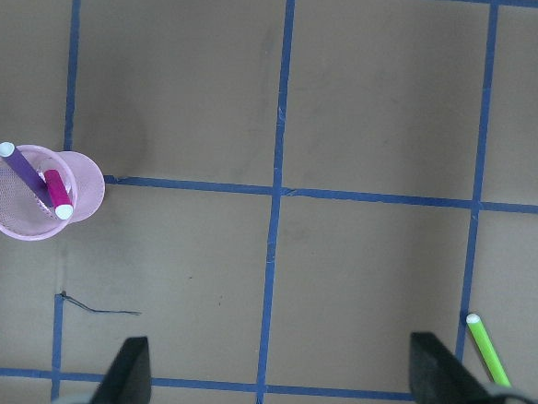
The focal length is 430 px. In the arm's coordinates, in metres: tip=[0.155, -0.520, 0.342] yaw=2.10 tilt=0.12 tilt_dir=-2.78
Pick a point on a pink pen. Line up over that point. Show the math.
Pink pen: at (64, 208)
Where the gripper would land: (251, 240)
Gap right in the picture ≈ -0.169 m
Gap up in the picture ≈ 0.047 m
Picture right, in the arm's axes = (cos(yaw), sin(yaw)) = (cos(2.10), sin(2.10)) = (-0.505, 0.863)
Picture up, in the arm's axes = (-sin(yaw), cos(yaw)) = (-0.863, -0.505)
Move = gap right · picture right + gap up · picture up = -0.169 · (-0.505, 0.863) + 0.047 · (-0.863, -0.505) = (0.045, -0.170) m
Goal = tip + move = (0.155, -0.520) + (0.045, -0.170) = (0.200, -0.690) m
Length of the move = √(0.045² + (-0.170)²) = 0.176 m
Lined up before moving (within 0.02 m)? 0.176 ≥ 0.02, so no
